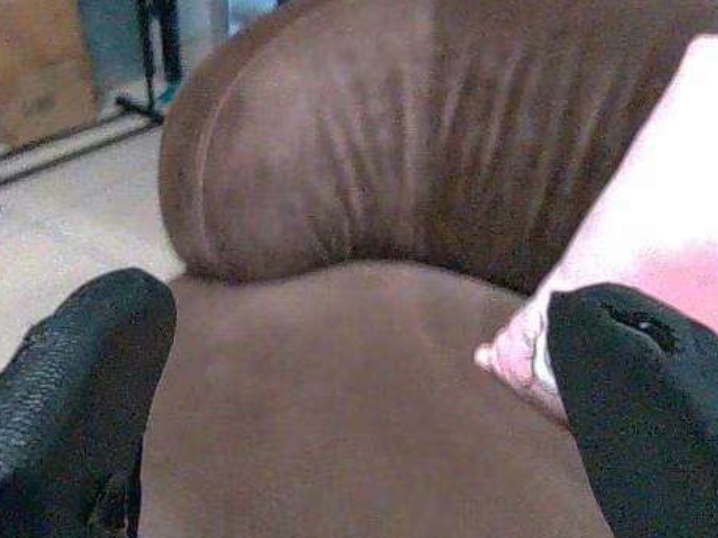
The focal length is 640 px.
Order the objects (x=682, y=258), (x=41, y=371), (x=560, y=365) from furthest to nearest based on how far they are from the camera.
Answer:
1. (x=682, y=258)
2. (x=560, y=365)
3. (x=41, y=371)

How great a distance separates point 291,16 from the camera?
74.5cm

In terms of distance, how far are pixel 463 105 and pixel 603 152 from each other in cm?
16.4

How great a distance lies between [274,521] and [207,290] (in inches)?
12.96

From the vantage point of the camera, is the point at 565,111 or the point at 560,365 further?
the point at 565,111

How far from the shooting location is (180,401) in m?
0.615

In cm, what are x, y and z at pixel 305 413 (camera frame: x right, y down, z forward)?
(-5.0, 13.6, 60.2)

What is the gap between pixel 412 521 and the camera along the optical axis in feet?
1.724

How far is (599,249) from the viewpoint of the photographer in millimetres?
592

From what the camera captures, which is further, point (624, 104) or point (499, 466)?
point (624, 104)

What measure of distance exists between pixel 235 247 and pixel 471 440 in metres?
0.346

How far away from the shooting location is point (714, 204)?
21.02 inches

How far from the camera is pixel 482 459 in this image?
1.901ft

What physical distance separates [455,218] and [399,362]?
0.225m

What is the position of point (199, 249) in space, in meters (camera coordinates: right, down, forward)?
(-0.189, -0.023, 0.750)

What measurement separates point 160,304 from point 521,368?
57.3cm

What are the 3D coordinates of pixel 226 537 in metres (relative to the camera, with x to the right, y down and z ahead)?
(-0.108, 0.219, 0.516)

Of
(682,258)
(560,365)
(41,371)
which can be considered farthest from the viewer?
(682,258)

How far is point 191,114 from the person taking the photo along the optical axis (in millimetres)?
707

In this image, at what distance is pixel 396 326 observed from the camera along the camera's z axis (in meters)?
0.724

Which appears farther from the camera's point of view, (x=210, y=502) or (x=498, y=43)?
(x=498, y=43)

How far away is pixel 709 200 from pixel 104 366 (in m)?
0.565

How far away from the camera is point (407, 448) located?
0.580 metres
